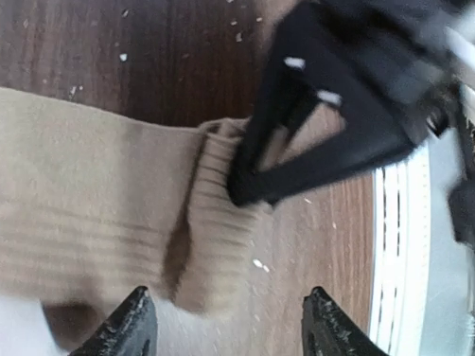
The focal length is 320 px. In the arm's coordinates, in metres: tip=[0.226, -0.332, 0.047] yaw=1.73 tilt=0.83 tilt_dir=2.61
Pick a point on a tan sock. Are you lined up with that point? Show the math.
Tan sock: pixel (58, 202)
Where the gripper would land, going straight down: (169, 273)
Gap right in the picture ≈ -0.048 m
Gap up in the picture ≈ 0.031 m
Picture right, in the arm's axes = (cos(yaw), sin(yaw)) = (cos(1.73), sin(1.73)) = (-0.159, 0.987)
Picture up, in the arm's axes = (-sin(yaw), cos(yaw)) = (-0.987, -0.159)
Move = gap right · picture right + gap up · picture up = -0.048 · (-0.159, 0.987) + 0.031 · (-0.987, -0.159) = (-0.023, -0.052) m
Target = tip + move = (0.226, -0.332) + (-0.023, -0.052) = (0.203, -0.384) m
Distance to move = √((-0.023)² + (-0.052)²) = 0.057 m
Lined up (within 0.02 m)? 0.057 ≥ 0.02, so no
